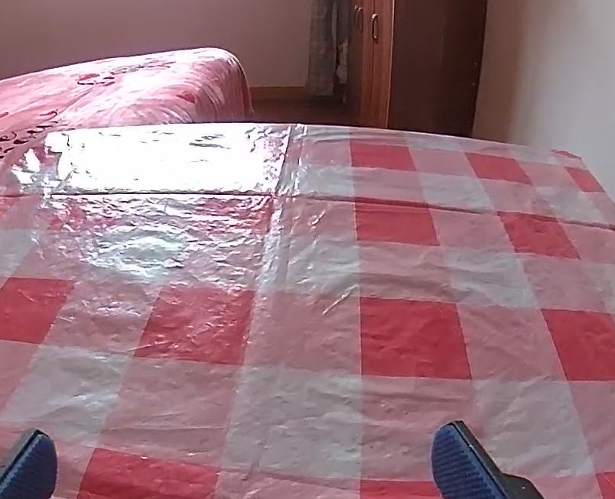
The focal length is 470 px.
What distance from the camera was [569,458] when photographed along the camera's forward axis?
176 mm

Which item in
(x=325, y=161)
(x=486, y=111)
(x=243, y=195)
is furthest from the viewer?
(x=486, y=111)

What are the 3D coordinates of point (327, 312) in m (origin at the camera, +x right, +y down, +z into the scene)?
(0.011, 0.034, 0.251)

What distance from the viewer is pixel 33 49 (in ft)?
7.208

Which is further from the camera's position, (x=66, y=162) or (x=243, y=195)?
(x=66, y=162)

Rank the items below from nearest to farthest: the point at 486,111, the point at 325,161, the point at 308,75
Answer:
the point at 325,161 → the point at 486,111 → the point at 308,75

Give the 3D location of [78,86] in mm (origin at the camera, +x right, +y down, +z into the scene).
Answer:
(-618, -473, 1142)

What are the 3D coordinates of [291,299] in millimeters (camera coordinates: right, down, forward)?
(-9, 27, 259)

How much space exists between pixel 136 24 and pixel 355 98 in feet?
4.107

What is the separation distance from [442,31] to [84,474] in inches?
59.92

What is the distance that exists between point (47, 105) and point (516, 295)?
3.617 feet

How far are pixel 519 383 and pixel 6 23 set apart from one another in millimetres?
2969

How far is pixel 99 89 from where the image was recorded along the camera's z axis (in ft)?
3.475

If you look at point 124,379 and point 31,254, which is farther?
point 31,254

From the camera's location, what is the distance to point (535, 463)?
0.577 ft

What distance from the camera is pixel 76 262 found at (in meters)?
0.281

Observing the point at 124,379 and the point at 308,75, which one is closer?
the point at 124,379

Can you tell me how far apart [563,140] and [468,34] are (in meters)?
0.580

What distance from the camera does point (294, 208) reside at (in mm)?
338

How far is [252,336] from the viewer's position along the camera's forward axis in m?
0.235

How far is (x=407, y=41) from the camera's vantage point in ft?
4.468

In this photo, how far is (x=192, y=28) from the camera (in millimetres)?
2286

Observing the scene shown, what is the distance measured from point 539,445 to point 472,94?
4.943 feet
